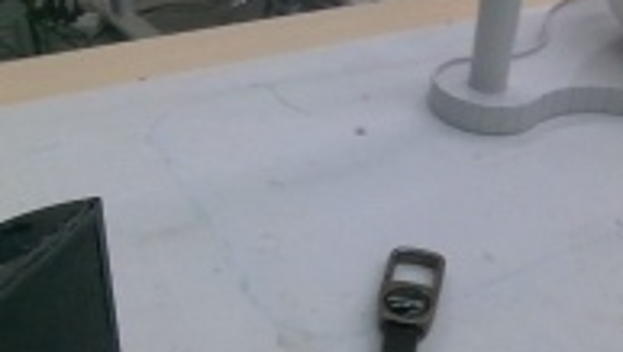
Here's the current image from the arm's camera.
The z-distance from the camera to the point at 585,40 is 40.5 cm.
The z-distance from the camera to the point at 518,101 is 34.7 cm.
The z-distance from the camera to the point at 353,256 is 27.2 cm.
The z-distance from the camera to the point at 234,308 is 25.0 cm.
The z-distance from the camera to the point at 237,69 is 39.9 cm.
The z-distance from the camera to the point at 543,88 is 35.6 cm.
